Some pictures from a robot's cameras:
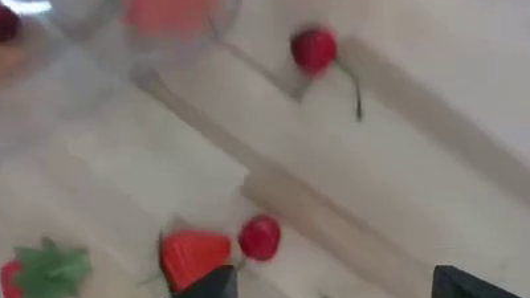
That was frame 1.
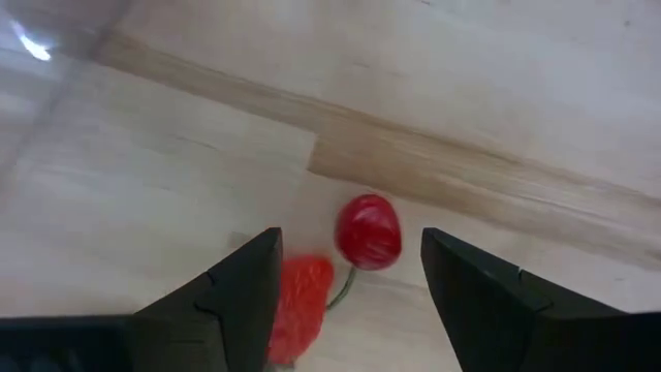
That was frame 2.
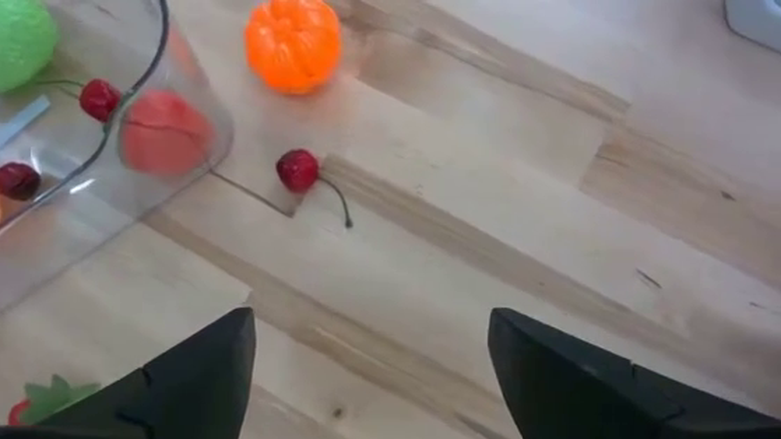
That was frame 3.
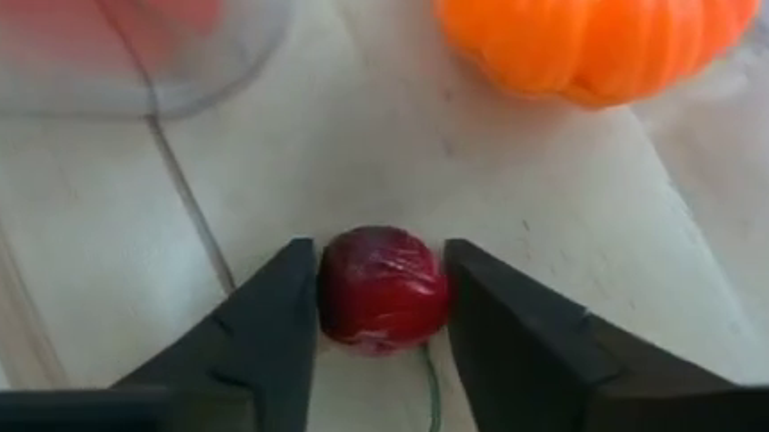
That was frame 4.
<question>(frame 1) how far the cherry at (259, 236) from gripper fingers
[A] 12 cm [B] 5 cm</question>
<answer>[A] 12 cm</answer>
